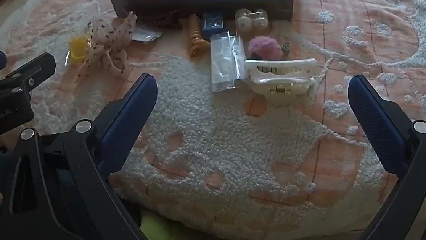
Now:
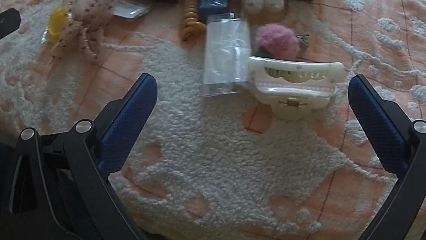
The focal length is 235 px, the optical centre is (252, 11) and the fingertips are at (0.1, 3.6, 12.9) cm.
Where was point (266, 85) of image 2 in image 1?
[259, 78]
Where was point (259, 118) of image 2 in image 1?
[257, 106]
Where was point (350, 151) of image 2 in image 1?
[330, 123]
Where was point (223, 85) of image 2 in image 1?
[227, 82]
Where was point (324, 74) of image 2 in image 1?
[302, 68]
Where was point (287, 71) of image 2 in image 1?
[274, 68]
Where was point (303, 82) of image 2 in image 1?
[286, 74]
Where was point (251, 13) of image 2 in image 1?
[244, 31]
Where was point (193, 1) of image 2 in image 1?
[196, 25]
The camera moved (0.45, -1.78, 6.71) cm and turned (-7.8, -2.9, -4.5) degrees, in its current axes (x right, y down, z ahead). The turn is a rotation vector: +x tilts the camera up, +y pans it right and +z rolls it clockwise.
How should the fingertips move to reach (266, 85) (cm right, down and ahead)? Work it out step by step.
Same point in image 1: (259, 78)
Lens distortion: small
Corrected for the turn = (259, 78) rotated by (7.8, 2.9, 4.5) degrees = (267, 45)
Shift in y = 45 - 85 = -40 px
Pixels from centre = 45 - 11 = 34 px
Depth = (focal length × move down - pixels from centre × move ahead) / shift = (235 × (-1.78) - 34 × 6.71) / (-40) = (-418.3 - 228.14) / (-40) = -646.44 / (-40) = 16.2 cm
Right of the camera = (x - centre x) × depth / focal length = (266 - 252) × 16.2 / 235 = 1.0 cm
Down from the camera = (y - centre y) × depth / focal length = (85 - 11) × 16.2 / 235 = 5.1 cm
Offset = (right, down, depth) - fingertips = (1.0, 5.1, 16.2) - (0.1, 3.6, 12.9) = (0.9, 1.5, 3.3) cm
Between the fingers? no
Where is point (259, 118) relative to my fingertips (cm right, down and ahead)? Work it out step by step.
Same point in image 1: (257, 106)
Lens distortion: small
Corrected for the turn = (257, 106) rotated by (7.8, 2.9, 4.5) degrees = (263, 71)
Shift in y = 71 - 118 = -47 px
Pixels from centre = 71 - 11 = 60 px
Depth = (focal length × move down - pixels from centre × move ahead) / shift = (235 × (-1.78) - 60 × 6.71) / (-47) = (-418.3 - 402.6) / (-47) = -820.9 / (-47) = 17.5 cm
Right of the camera ≈ 0.6 cm
Down from the camera ≈ 8.6 cm
Offset = (right, down, depth) - fingertips = (0.6, 8.6, 17.5) - (0.1, 3.6, 12.9) = (0.5, 5.0, 4.6) cm
Between the fingers? no
